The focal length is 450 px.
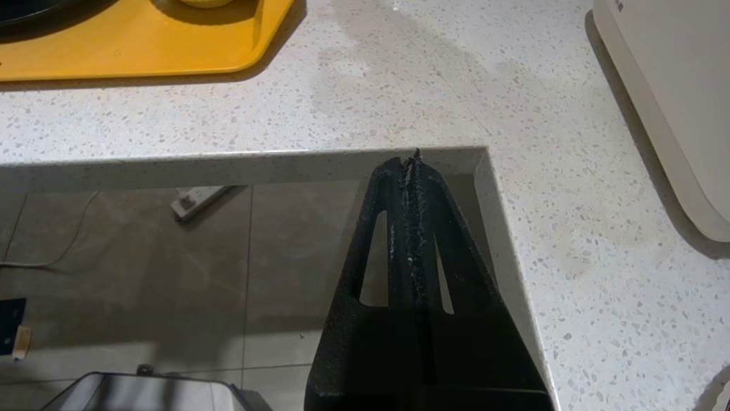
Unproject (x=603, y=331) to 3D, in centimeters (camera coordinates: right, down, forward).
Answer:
(13.3, 7.0, 25.0)

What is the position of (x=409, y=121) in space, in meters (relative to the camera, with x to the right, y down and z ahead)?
(0.030, -0.058, 0.308)

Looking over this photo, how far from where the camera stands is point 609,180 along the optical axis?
29.8 centimetres

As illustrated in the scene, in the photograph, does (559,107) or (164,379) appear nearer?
(559,107)

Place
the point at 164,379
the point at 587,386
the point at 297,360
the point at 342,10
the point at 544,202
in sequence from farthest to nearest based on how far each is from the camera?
1. the point at 297,360
2. the point at 164,379
3. the point at 342,10
4. the point at 544,202
5. the point at 587,386

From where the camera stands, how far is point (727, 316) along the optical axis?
0.844 feet

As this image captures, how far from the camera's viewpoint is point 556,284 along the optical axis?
10.30 inches

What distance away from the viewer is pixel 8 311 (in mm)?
1184

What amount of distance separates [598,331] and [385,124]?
18.0 cm

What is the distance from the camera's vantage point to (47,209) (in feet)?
4.355

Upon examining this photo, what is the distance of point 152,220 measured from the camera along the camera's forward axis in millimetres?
1336

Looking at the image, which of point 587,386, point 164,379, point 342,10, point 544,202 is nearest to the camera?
point 587,386

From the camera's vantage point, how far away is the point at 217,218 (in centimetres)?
135.1

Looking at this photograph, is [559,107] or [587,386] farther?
[559,107]

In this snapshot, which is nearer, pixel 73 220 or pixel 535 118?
pixel 535 118

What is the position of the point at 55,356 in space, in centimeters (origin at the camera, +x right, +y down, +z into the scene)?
(-79.8, 39.0, 113.9)

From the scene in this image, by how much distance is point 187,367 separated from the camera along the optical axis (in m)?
1.138

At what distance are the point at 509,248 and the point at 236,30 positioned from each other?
26.1 cm

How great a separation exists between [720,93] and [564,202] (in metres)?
0.100

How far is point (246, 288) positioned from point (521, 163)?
107.5 centimetres

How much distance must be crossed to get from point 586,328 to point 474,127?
0.145 m

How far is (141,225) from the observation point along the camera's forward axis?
1.327 m

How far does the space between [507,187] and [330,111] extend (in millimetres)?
129
